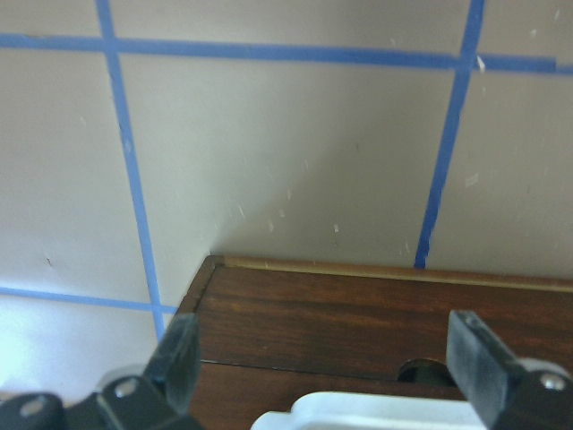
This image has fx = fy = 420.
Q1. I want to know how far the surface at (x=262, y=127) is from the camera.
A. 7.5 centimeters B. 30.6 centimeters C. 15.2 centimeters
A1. B

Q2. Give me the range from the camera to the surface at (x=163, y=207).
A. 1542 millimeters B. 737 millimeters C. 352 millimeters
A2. C

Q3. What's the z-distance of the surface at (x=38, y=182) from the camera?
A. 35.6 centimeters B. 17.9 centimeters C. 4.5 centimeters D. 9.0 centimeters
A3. A

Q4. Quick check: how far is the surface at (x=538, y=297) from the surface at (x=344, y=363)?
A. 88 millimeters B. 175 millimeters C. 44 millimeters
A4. B

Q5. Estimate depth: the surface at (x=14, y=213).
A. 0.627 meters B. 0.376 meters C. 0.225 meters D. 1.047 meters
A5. B

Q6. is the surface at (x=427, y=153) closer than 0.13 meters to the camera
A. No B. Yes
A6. A

